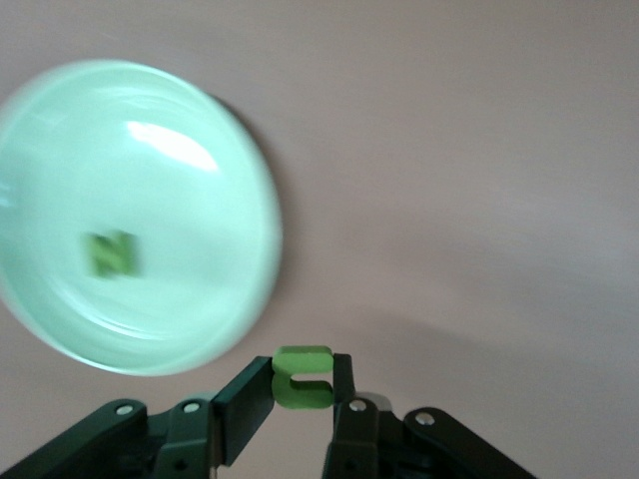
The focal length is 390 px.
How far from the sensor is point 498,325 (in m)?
0.253

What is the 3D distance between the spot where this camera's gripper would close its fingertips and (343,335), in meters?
0.104

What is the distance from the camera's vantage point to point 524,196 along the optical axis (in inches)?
9.40

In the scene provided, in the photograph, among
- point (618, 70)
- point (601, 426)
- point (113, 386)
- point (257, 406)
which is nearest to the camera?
point (257, 406)

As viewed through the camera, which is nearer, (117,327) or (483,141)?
(483,141)

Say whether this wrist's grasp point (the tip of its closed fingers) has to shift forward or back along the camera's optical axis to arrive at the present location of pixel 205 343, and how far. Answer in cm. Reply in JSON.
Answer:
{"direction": "forward", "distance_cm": 9.2}

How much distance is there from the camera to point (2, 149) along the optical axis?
244 millimetres

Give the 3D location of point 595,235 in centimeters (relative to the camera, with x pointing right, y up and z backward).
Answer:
(16.9, 0.5, -23.8)

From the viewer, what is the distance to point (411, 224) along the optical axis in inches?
9.80

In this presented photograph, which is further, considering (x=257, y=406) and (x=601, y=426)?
(x=601, y=426)

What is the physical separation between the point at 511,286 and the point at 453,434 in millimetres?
171

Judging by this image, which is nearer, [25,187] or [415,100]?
[415,100]

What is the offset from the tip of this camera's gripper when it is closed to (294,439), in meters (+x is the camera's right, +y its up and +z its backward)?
(-0.011, -0.082, -0.119)

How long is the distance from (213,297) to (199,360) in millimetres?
42

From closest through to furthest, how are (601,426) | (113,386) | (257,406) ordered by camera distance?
(257,406) < (601,426) < (113,386)

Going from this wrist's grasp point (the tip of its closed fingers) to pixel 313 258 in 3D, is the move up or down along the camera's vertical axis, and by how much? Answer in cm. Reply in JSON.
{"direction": "up", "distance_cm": 5.2}

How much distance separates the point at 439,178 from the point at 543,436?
0.191 meters

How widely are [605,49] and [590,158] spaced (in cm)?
6.1

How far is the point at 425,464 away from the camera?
0.103 metres

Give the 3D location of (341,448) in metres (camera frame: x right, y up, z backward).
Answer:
(0.005, -0.048, -0.091)

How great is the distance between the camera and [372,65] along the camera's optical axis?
0.775 feet

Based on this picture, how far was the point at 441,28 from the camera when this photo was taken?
0.751 feet

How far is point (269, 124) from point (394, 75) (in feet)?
0.275

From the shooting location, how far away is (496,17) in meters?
0.225

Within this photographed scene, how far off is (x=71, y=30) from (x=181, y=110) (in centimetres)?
9.5

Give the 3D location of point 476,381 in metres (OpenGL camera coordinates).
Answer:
(0.105, -0.094, -0.261)

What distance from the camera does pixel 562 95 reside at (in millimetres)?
228
